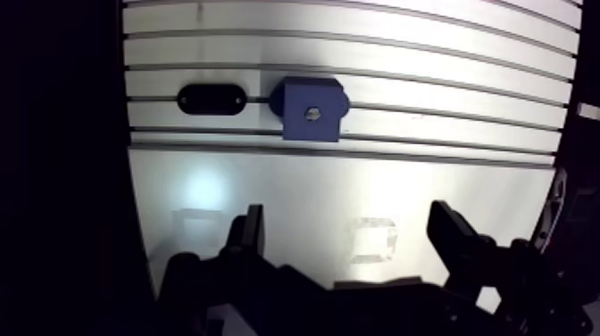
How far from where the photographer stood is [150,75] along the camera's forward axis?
1.570ft

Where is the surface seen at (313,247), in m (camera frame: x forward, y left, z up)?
(0.596, -0.047, -0.135)

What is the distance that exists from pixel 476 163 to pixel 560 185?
9.25 inches

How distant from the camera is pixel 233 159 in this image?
524mm

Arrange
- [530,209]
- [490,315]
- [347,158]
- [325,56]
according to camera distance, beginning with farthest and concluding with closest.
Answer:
[530,209], [347,158], [325,56], [490,315]

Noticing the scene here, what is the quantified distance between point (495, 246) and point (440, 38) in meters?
0.433

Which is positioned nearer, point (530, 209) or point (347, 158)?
point (347, 158)

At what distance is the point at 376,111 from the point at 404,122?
5.0cm

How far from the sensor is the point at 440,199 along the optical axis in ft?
1.821

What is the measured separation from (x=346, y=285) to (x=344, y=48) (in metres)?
0.431

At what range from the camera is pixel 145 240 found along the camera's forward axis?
58.7 cm

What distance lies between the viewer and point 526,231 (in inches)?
23.20

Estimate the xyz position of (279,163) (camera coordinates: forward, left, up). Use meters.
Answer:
(0.529, 0.012, 0.012)

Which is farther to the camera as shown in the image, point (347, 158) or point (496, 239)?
point (496, 239)

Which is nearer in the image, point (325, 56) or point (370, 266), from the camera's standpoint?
point (325, 56)

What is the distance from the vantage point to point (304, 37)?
46.0 centimetres

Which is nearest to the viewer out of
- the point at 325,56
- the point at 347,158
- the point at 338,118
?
the point at 338,118

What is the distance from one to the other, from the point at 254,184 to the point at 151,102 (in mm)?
210

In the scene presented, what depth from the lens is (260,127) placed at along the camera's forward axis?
0.514m

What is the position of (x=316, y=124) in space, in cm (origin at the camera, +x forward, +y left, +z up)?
(44.1, -3.8, 6.1)

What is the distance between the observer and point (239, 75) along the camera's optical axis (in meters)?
0.482

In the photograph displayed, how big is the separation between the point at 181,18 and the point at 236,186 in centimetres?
27.4

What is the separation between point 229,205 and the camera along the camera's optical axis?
1.829 ft
